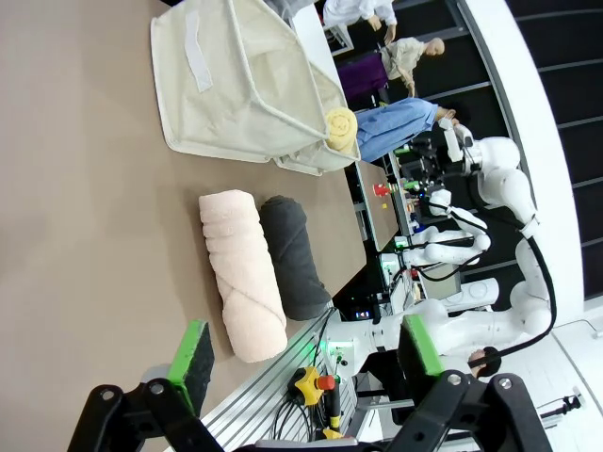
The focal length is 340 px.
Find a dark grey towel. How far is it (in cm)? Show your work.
Location: (304, 297)
Endpoints: (278, 196), (310, 317)
Span in the image = √((310 - 278)² + (317 - 196)²) = 125 px
Real span ≈ 20.5 cm
Depth = focal length · real span / span in the image = 340 · 20.5 / 125 = 55.8 cm
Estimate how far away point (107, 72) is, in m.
0.321
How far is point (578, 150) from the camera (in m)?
3.086
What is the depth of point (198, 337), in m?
0.136
